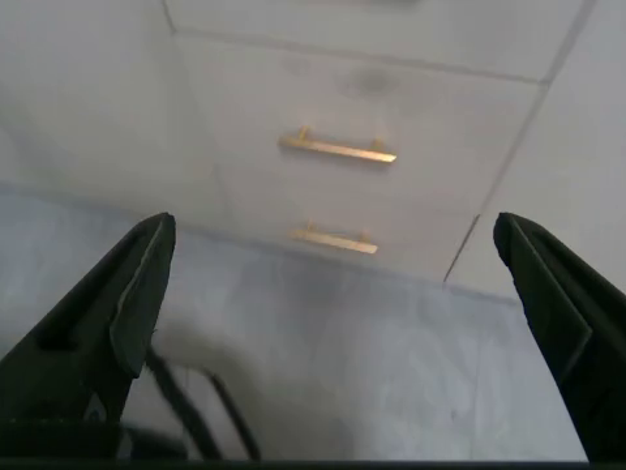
what is distance of the gold handle seen at (373,154) to the camera
(in centimetres) A rough figure will do. 53
Now find how far the gold handle seen at (373,154) is from the drawer seen at (445,118). (in centimetres) A rough figure will do. 10
How long would the drawer seen at (445,118) be if I held it up to a ruler? (in centimetres) A rough figure will do. 38
